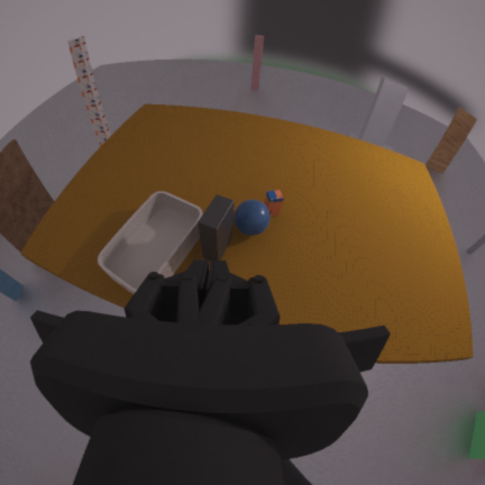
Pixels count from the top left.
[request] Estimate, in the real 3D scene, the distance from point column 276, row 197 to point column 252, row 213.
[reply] ~2.8 inches
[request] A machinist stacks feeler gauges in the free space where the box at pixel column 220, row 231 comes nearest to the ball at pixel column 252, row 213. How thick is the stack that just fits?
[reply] ~0.5 inches
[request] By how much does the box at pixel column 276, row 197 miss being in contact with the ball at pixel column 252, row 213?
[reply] ~0.4 inches
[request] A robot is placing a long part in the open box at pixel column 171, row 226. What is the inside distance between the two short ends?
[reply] ~7.1 inches
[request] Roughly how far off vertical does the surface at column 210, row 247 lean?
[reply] ~0 degrees
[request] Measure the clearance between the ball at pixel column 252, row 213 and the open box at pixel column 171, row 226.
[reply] ~2.2 inches
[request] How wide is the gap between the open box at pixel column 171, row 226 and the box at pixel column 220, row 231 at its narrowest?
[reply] ~1.0 inches
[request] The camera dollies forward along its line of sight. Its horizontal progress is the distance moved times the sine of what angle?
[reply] ~31 degrees
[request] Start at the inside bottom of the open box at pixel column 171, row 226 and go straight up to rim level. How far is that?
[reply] ~1.8 inches
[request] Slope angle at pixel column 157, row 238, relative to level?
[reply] ~0 degrees
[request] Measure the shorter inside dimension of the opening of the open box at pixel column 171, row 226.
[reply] ~4.2 inches
